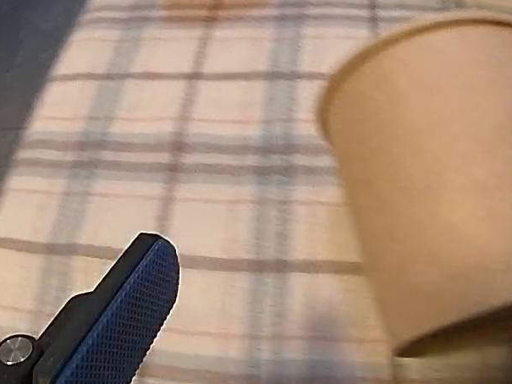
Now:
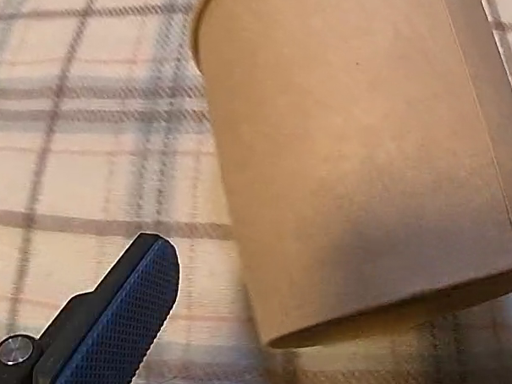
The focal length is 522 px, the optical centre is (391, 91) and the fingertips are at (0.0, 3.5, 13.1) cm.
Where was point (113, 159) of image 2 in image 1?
[234, 206]
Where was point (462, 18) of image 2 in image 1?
out of view
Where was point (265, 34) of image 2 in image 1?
[393, 110]
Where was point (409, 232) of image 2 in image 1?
[509, 260]
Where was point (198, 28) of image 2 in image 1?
[328, 102]
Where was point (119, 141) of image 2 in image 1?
[239, 191]
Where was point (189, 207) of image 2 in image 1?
[307, 247]
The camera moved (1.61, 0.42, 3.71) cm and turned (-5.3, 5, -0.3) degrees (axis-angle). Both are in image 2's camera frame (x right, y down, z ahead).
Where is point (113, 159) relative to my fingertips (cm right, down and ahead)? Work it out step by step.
In image 1: (234, 206)
Lens distortion: too large to triangulate
Depth ≈ 16.7 cm
Right of the camera ≈ -9.9 cm
Down from the camera ≈ 2.4 cm
From the fingertips = (right, down, depth) - fingertips = (-9.9, 2.4, 16.7) - (0.0, 3.5, 13.1) = (-9.9, -1.1, 3.6) cm
If I closed now, would that point be between the fingertips? no
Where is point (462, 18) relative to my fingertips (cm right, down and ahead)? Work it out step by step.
In image 1: out of view, so can't triangulate
Depth ≈ 11.9 cm
Right of the camera = (x - centre x) · depth / focal length = (462 - 391) · 11.9 / 522 = 1.6 cm
Down from the camera = (y - centre y) · depth / focal length = (18 - 91) · 11.9 / 522 = -1.7 cm
From the fingertips = (right, down, depth) - fingertips = (1.6, -1.7, 11.9) - (0.0, 3.5, 13.1) = (1.6, -5.2, -1.2) cm
If I closed now, would that point be between the fingertips? no
